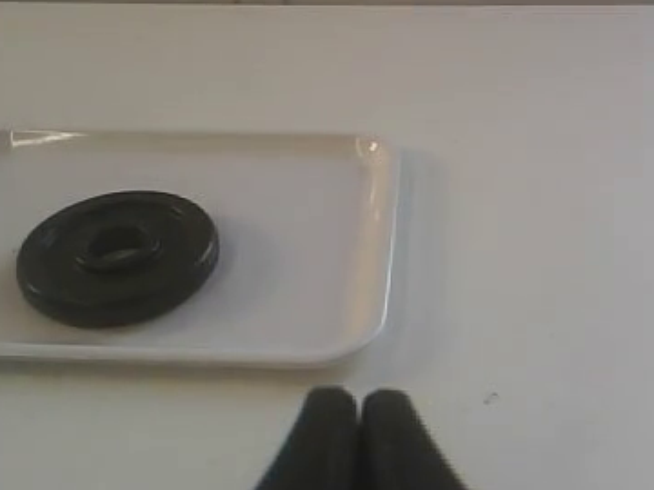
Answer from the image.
- the black plate near (x=118, y=256) side-to-side offset: left by 110 millimetres
